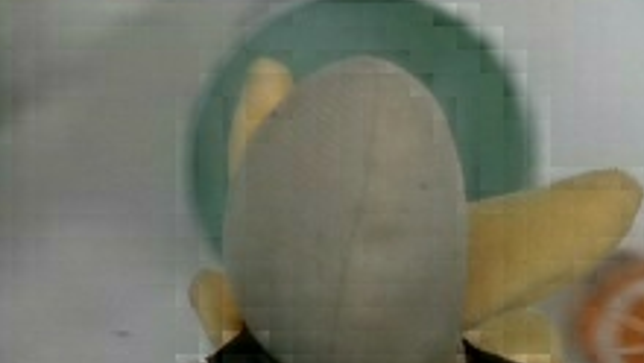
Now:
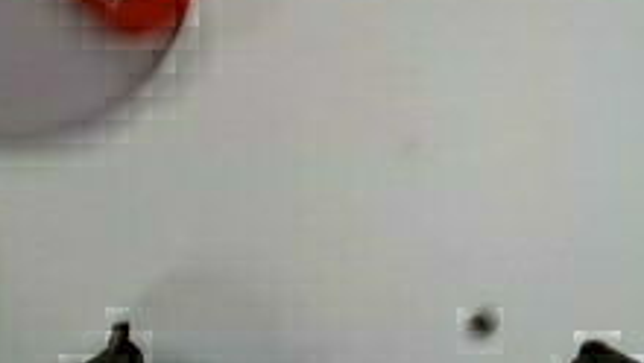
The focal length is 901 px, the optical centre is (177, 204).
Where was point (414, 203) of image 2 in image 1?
out of view
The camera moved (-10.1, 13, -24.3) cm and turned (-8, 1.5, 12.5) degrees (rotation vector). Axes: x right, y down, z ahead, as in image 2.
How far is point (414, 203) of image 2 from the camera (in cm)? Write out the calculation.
In image 1: out of view, so can't triangulate
Depth by eye ≈ 58.1 cm
